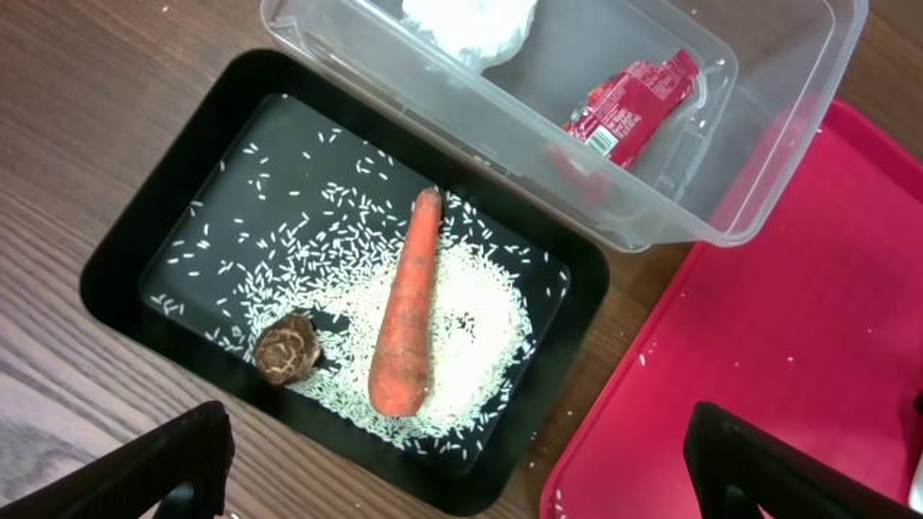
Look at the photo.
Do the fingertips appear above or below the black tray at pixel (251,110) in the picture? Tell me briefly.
In the picture, the fingertips are below the black tray at pixel (251,110).

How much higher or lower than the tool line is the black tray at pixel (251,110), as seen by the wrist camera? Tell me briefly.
Approximately 2.6 cm up.

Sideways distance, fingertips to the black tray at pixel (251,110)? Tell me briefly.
Probably 14.0 cm left.

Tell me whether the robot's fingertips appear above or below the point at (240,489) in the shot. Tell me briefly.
The robot's fingertips appear above the point at (240,489) in the shot.

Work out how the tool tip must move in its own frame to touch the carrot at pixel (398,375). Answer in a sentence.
You'd move 3.7 cm left, 10.9 cm down and 14.6 cm forward.

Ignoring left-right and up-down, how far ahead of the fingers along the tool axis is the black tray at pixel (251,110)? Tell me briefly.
25.1 cm from the fingertips.

